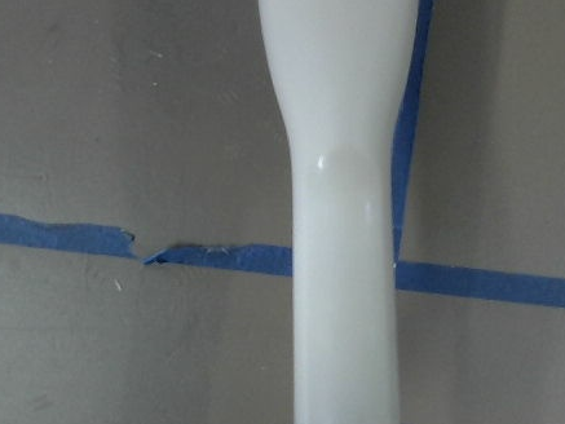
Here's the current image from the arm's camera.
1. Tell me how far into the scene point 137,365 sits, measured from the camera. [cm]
20.4 cm
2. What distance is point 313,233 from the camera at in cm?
13.3 cm
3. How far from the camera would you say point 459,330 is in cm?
19.8 cm
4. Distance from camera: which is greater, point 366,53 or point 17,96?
point 17,96
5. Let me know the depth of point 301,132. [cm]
13.8 cm
